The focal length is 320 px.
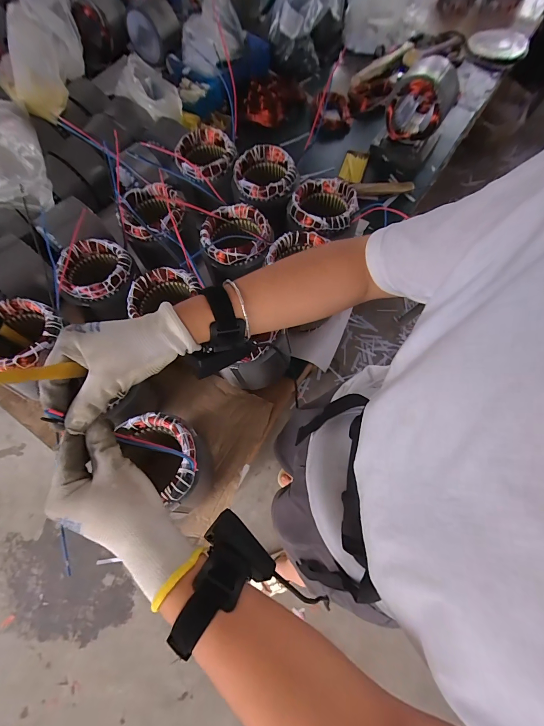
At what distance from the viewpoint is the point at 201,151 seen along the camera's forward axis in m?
0.795

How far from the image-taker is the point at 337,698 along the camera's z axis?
0.203 metres

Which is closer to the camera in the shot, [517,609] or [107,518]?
[517,609]

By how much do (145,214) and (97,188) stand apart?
268 millimetres

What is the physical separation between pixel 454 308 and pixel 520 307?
0.066 meters

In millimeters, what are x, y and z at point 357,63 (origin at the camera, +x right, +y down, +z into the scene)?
(350, -1226, 1294)

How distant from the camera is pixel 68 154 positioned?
860 millimetres

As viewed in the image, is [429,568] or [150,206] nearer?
[429,568]

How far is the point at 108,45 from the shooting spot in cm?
119.2

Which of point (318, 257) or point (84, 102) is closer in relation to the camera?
point (318, 257)

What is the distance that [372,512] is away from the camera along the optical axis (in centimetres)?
25.6

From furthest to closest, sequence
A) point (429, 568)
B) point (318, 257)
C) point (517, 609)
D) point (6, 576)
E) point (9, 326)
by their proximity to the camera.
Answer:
point (6, 576) → point (9, 326) → point (318, 257) → point (429, 568) → point (517, 609)

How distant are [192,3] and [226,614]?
1.760 meters

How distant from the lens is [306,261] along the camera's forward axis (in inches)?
12.91

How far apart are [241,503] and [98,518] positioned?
1063 millimetres

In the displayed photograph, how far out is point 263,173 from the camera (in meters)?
0.788

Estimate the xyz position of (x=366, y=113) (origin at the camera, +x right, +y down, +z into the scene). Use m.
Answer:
(0.323, -0.849, 1.076)

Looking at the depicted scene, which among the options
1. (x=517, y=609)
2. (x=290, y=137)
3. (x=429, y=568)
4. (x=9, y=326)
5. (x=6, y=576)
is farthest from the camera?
(x=6, y=576)

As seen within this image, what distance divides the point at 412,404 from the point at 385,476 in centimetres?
6.4

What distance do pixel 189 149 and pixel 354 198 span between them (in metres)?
0.440

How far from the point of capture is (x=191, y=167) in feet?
2.357

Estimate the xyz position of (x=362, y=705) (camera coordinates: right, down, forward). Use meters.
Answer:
(0.058, 0.219, 0.202)

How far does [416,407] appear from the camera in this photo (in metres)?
0.239
